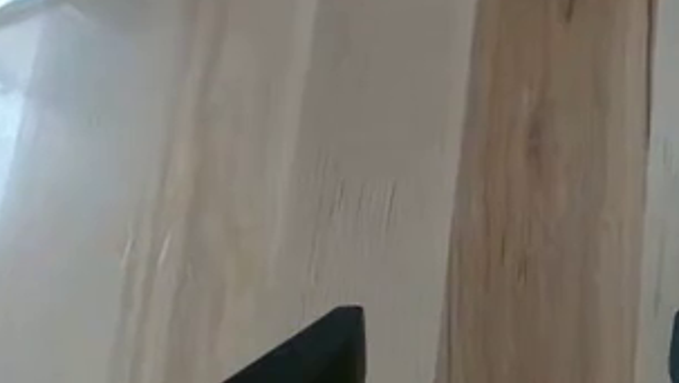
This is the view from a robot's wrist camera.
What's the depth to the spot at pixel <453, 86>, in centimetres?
17.8 cm
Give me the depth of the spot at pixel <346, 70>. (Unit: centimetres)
19.1 cm
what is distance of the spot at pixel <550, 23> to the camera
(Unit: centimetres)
17.2 cm
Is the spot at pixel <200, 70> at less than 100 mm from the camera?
no
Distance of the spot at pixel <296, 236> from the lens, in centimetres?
18.5 cm
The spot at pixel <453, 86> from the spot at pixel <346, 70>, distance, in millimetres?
30 mm
